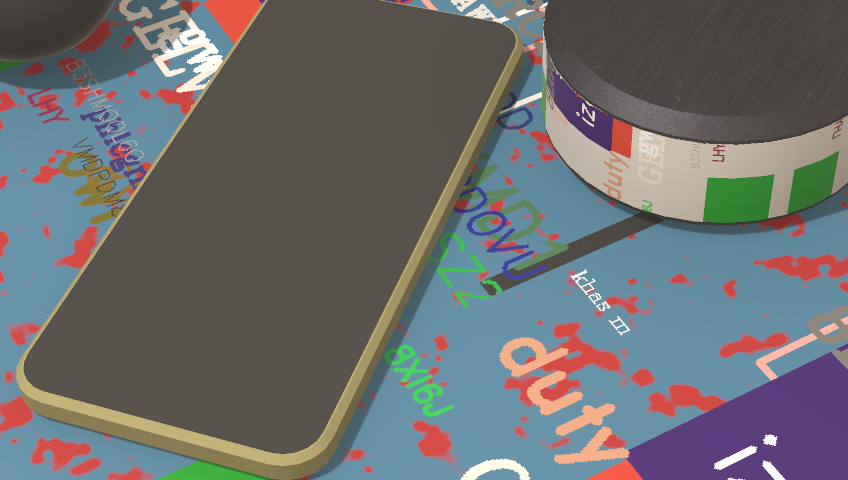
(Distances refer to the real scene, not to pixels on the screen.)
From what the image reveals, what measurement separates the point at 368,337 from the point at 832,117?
4.63 inches

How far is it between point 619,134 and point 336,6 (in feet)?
0.344

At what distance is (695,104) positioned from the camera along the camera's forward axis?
0.377 meters

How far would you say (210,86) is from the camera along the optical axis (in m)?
0.431

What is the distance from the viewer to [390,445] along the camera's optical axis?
0.356 meters

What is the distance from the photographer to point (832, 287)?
383 mm

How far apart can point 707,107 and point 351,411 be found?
0.350 ft

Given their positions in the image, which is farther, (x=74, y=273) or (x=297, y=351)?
(x=74, y=273)

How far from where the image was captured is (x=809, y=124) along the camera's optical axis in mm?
376

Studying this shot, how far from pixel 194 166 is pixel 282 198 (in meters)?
0.026

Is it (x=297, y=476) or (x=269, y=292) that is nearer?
(x=297, y=476)

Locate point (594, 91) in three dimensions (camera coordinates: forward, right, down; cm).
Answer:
(38.6, 4.0, -3.5)

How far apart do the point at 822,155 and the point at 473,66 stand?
97 mm

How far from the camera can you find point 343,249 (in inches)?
15.23

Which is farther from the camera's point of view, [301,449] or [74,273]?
[74,273]

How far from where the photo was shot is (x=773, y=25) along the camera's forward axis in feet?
1.301

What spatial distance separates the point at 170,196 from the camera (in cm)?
40.2

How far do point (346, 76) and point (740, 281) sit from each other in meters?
0.117

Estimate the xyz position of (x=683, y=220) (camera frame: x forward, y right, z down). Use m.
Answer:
(0.394, 0.062, -0.005)

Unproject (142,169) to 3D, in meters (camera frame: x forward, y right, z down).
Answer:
(0.421, -0.072, -0.018)

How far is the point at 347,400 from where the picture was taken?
1.169 ft
